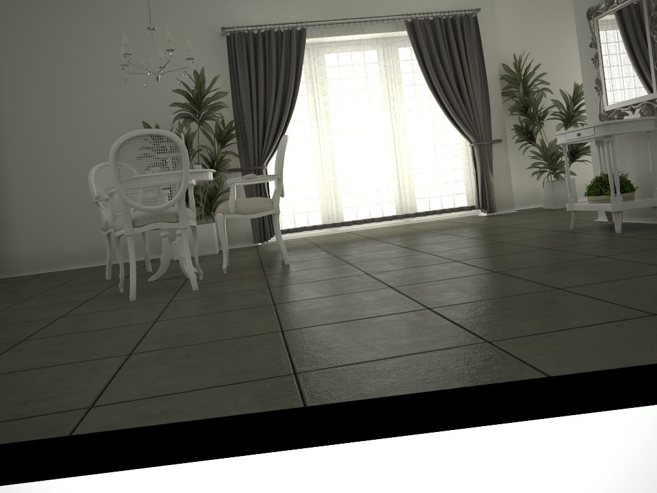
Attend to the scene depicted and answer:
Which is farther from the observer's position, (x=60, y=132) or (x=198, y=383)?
(x=60, y=132)

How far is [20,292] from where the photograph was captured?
493cm

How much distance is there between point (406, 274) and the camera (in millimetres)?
3398

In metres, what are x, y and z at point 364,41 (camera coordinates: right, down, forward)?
(0.46, -2.60, 7.10)

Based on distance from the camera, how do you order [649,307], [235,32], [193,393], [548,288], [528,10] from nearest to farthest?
[193,393] < [649,307] < [548,288] < [235,32] < [528,10]

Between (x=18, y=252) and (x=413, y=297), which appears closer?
(x=413, y=297)

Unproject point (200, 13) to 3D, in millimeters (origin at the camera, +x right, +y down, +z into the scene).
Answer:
(-1575, -2846, 6806)

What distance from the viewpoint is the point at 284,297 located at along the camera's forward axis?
123 inches

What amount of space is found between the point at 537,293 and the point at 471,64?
5.35 m

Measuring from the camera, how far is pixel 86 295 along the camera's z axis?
4.21 metres

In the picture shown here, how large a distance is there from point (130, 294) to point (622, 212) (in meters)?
3.44

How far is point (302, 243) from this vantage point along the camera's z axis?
658cm

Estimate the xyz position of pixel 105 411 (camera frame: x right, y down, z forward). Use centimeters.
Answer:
(-61, 45, 163)

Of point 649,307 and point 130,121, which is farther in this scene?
point 130,121

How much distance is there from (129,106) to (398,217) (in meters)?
3.58

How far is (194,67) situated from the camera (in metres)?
6.85

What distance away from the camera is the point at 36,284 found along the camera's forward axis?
17.9ft

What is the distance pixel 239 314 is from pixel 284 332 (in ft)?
1.76

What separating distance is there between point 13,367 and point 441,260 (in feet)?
8.32

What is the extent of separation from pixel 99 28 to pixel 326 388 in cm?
648

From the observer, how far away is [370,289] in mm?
3043

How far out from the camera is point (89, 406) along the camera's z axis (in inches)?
66.4

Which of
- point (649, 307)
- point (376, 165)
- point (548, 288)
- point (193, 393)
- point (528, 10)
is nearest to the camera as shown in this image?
point (193, 393)
